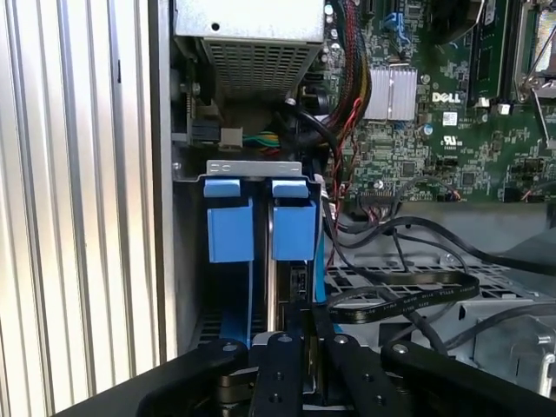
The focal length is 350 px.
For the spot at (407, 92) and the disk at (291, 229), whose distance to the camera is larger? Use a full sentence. Between the spot at (407, 92) and the disk at (291, 229), the greater distance from the camera belongs to the spot at (407, 92).
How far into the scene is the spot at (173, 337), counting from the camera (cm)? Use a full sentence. The range from the camera to the spot at (173, 337) is 15.7 cm.
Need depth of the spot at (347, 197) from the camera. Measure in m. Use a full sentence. From the viewpoint of this photo, the spot at (347, 197) is 0.305 m away.
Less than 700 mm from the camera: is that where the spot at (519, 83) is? Yes
